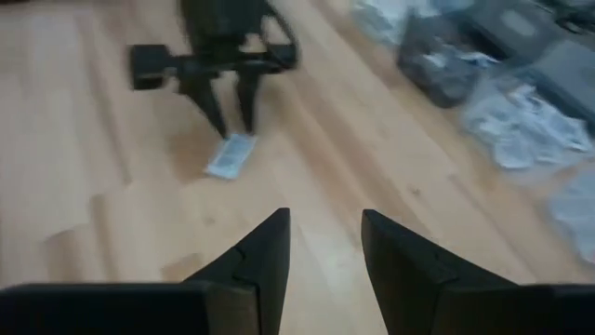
Input: Between the surface at (265,206) and the surface at (156,19), what's the distance in inches? Number only.
Output: 14.3
Input: What's the distance to the surface at (265,206) from the camera position in inches? Number only.
Output: 12.8
Input: Say the depth of the surface at (308,161). In inches, please. Number only.
Output: 14.1
Input: Which one is farther, camera-wise: the surface at (44,258) or the surface at (553,190)?
Output: surface at (553,190)
Input: Need to know the nearer one: the surface at (446,111) or the surface at (553,205).
Output: surface at (553,205)
Input: I'm wondering how far the surface at (44,258) is from the surface at (446,111). In inches, please. Number only.
Output: 19.4
Input: Next, the distance between the surface at (553,190) and the surface at (553,205). In inches, please. Number only.
Output: 0.9
Input: the depth at the surface at (156,19) in inches? Number only.
Output: 18.6
